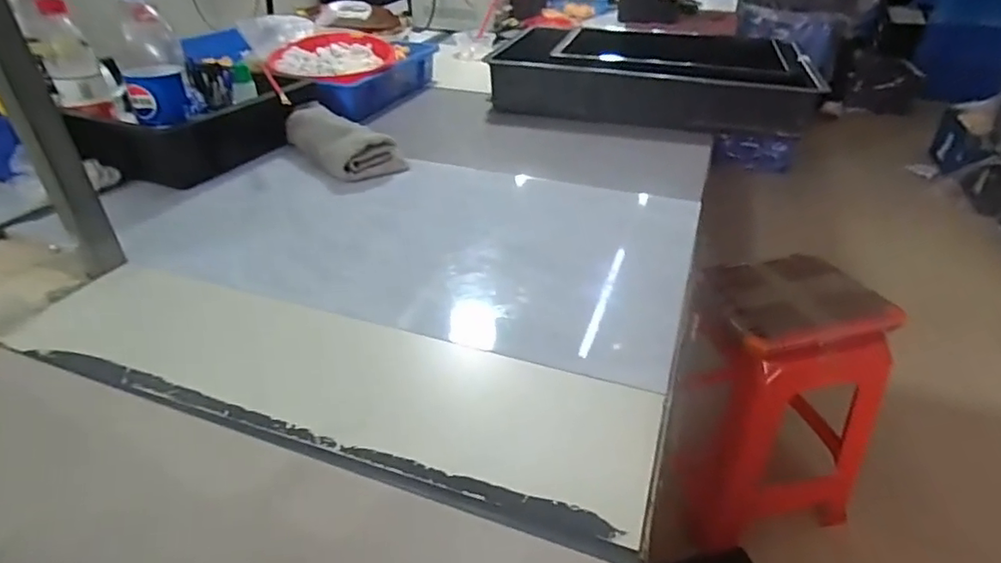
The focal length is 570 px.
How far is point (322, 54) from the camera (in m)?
1.07
